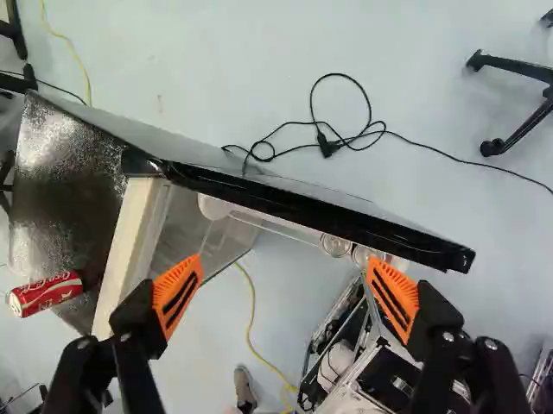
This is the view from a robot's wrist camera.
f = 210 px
- Which is further off, point (384, 335) or point (170, 354)?
- point (170, 354)
- What's the length of the vector from point (170, 354) to point (284, 274)?
- about 110.9 cm
- Measure point (223, 282) to point (384, 335), straight line.
- about 100.2 cm
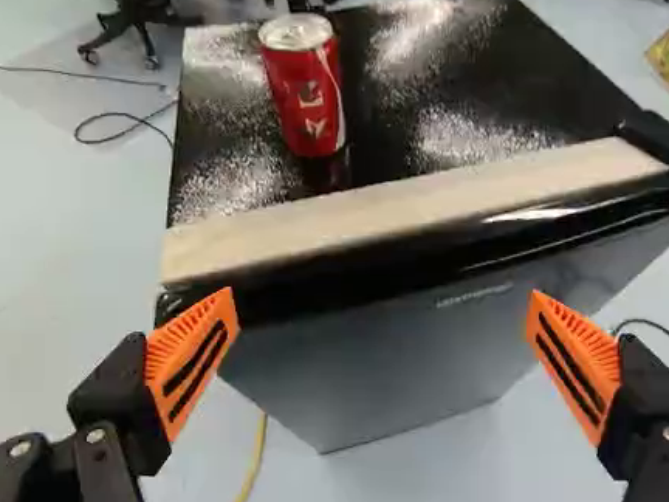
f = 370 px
- Which is further off, point (423, 116) or point (116, 171)?
- point (116, 171)
- What's the length of the vector from point (423, 116) to point (566, 343)?
- about 29.1 cm
- Measure point (116, 171) to point (116, 165), straight line.
- about 3.3 cm
